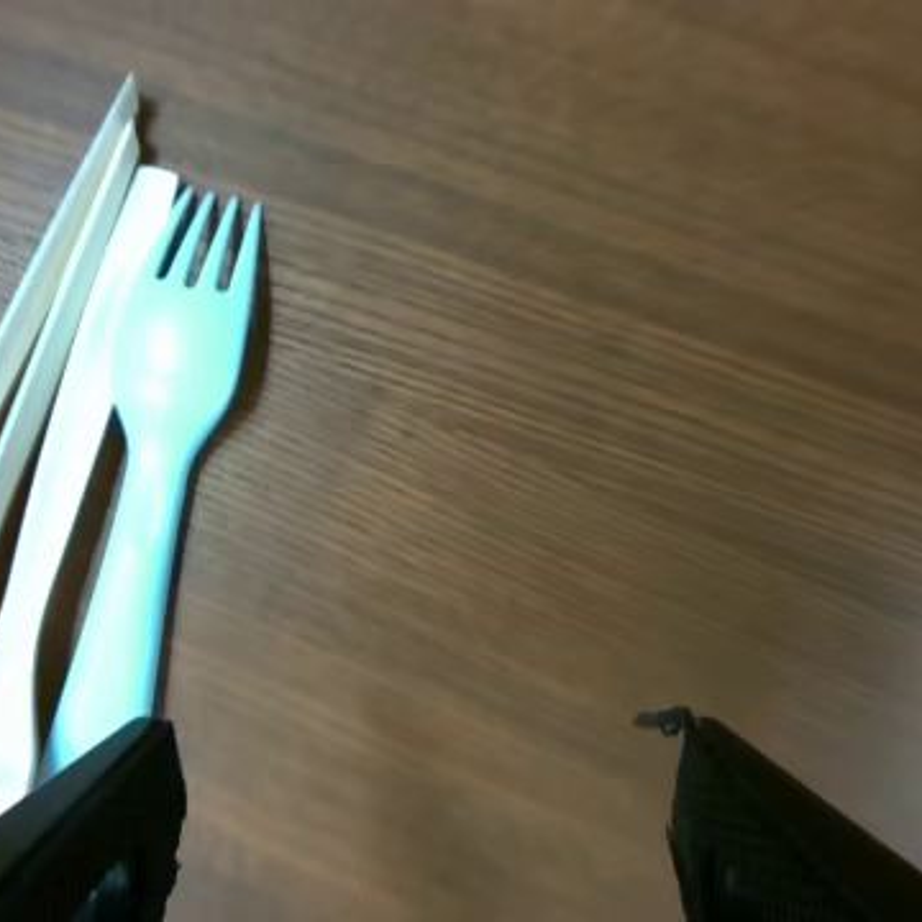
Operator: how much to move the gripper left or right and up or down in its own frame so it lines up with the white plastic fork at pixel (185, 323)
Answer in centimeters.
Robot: 4.9 cm to the left, then 2.4 cm up.
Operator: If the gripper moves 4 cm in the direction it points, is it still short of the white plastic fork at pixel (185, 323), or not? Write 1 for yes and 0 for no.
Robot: 1
